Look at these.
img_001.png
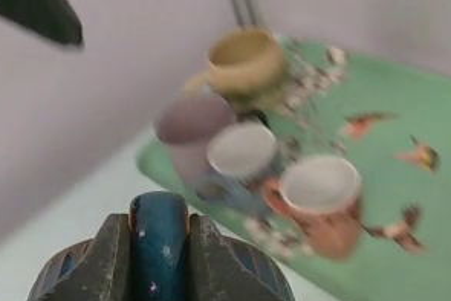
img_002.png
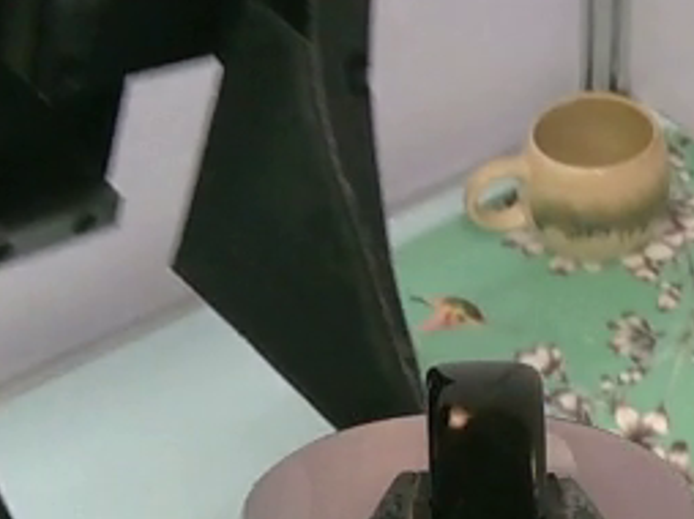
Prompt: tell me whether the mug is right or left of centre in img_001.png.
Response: right

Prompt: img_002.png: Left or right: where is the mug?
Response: right

